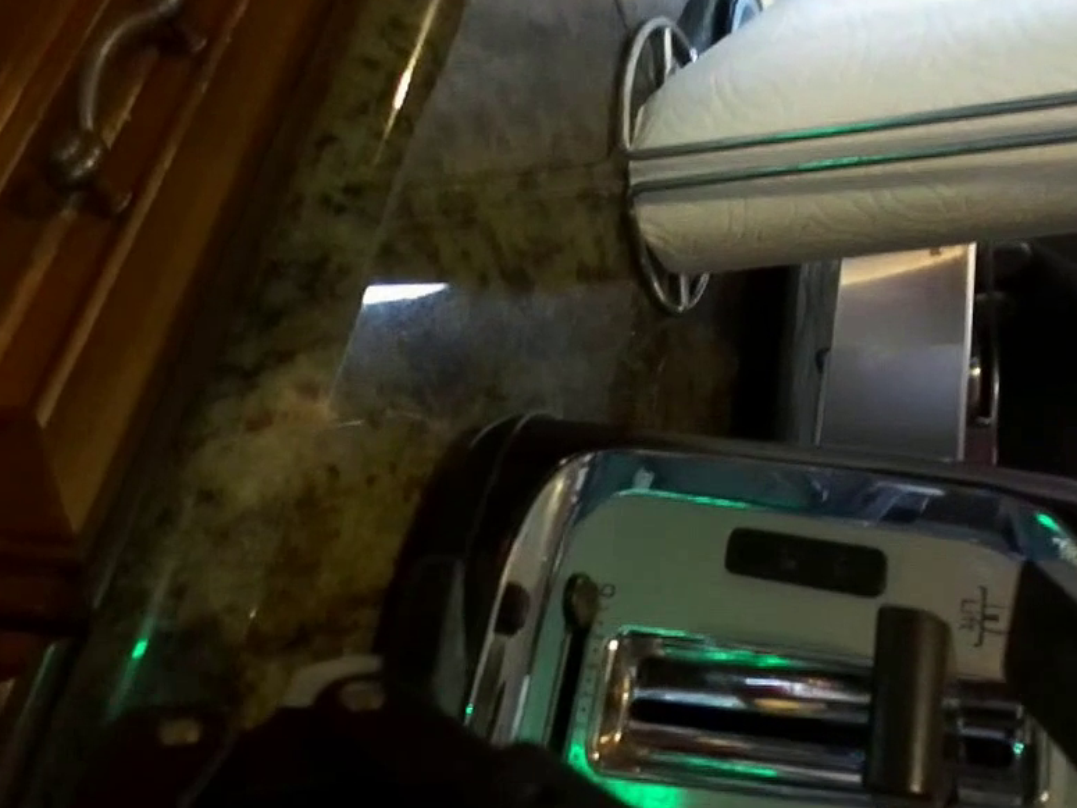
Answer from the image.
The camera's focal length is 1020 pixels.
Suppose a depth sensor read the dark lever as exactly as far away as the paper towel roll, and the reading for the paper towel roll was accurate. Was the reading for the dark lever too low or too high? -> too high
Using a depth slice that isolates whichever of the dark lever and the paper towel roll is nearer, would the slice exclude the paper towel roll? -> yes
